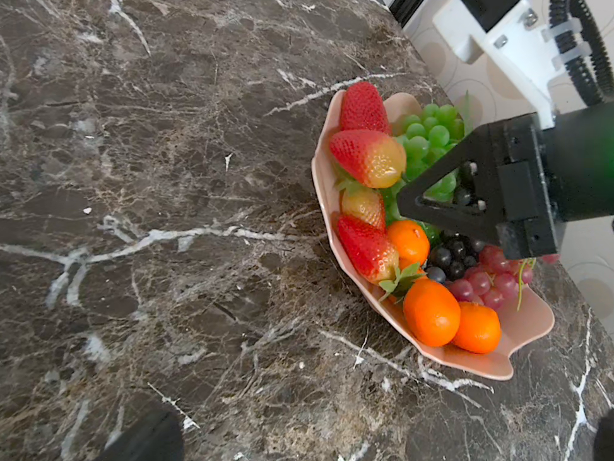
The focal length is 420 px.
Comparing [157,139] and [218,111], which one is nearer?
[157,139]

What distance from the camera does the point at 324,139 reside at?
0.32 meters

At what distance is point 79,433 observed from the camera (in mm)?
227

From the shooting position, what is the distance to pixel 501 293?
33.7 centimetres

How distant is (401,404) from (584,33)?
0.26 metres

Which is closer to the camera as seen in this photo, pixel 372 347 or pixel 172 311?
pixel 172 311

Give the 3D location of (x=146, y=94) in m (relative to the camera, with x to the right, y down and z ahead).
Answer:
(-0.117, -0.097, 0.340)

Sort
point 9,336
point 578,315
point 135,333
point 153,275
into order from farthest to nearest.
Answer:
point 578,315, point 153,275, point 135,333, point 9,336

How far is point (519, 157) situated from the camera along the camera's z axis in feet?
0.61

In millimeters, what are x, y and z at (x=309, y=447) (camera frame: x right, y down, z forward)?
(5, 120, 269)

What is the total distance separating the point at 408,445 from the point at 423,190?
0.17 metres

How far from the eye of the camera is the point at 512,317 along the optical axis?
1.113 feet

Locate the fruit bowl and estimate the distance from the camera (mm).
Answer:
(532, 321), 333 mm

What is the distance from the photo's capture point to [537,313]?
0.34 m

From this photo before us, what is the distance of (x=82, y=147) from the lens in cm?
29.6

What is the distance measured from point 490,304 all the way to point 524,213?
6.78 inches

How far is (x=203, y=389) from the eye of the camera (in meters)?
0.26

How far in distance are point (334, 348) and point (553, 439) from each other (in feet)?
0.77
